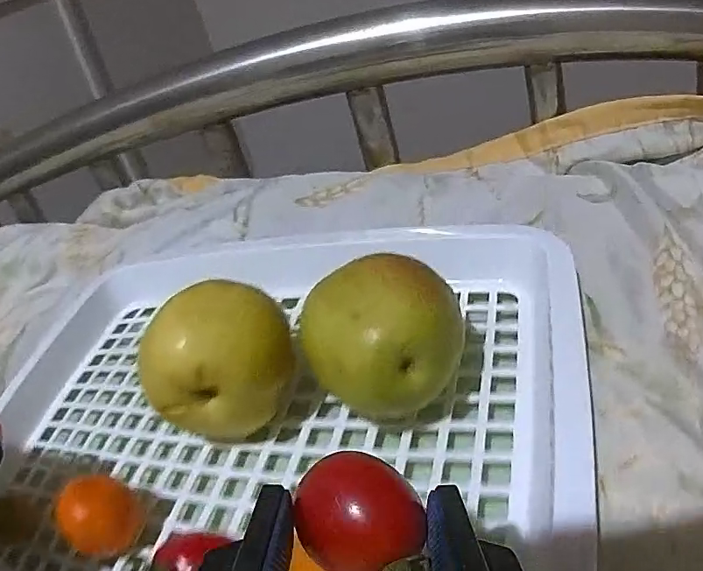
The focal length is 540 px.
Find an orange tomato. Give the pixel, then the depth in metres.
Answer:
(98, 513), 0.183 metres

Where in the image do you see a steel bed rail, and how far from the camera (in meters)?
[445, 27], 0.361 meters

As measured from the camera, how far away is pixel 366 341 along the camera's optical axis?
193mm

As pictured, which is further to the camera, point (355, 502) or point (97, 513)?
point (97, 513)

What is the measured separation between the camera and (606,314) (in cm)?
24.2

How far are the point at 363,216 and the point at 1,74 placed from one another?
826 mm

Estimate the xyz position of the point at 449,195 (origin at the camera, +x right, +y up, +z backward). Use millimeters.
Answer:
(68, 64, -373)

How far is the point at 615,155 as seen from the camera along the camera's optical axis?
1.168 ft

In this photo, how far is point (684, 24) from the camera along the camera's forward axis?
0.309 metres

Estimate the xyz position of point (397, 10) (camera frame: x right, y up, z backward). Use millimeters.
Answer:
(35, 212, -374)

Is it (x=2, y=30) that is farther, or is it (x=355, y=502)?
(x=2, y=30)

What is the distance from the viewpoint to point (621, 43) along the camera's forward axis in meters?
0.334

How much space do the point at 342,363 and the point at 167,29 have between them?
53.82 inches

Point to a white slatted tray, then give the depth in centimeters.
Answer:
(567, 391), 18.7 centimeters

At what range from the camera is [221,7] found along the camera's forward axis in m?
1.380

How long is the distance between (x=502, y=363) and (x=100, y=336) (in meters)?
0.265

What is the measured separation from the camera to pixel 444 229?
0.980ft

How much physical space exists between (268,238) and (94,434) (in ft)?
0.527

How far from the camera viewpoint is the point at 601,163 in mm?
344

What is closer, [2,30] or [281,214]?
[281,214]
